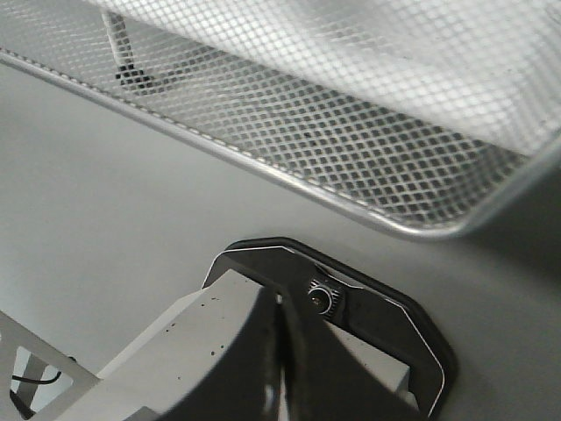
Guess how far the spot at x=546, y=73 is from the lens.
20.6 cm
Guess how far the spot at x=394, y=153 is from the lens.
15.7 cm
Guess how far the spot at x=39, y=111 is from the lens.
127.6 cm
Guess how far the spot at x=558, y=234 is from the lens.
80.9 cm
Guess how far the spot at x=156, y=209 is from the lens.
114.4 cm
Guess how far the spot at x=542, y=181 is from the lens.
10.8 cm
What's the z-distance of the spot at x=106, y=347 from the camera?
116.4 cm
